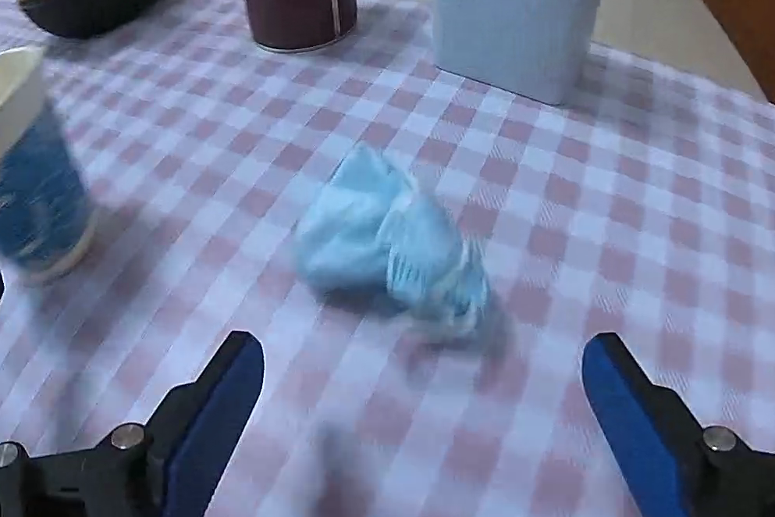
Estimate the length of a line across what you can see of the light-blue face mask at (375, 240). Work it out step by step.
Actual size ≈ 6.7 cm
Opposite edges: (316, 198), (482, 318)
Size in pixels = √((482 - 316)² + (318 - 198)²) = 205 px
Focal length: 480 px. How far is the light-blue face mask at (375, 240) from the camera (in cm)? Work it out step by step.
Depth = focal length · actual size / size in pixels = 480 · 6.7 / 205 = 15.7 cm
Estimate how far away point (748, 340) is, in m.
0.15
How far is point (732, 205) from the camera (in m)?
0.19
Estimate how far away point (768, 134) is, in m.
0.23
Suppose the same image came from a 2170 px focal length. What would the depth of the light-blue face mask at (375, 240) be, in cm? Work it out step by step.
Depth = focal length · actual size / size in pixels = 2170 · 6.7 / 205 = 70.9 cm
